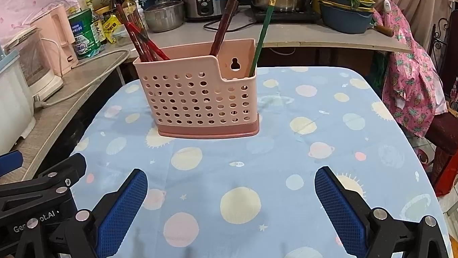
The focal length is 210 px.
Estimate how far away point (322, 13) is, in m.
0.723
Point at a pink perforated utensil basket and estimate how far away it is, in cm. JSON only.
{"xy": [199, 95], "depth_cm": 30.8}
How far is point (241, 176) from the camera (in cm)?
28.7
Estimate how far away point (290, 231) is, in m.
0.214
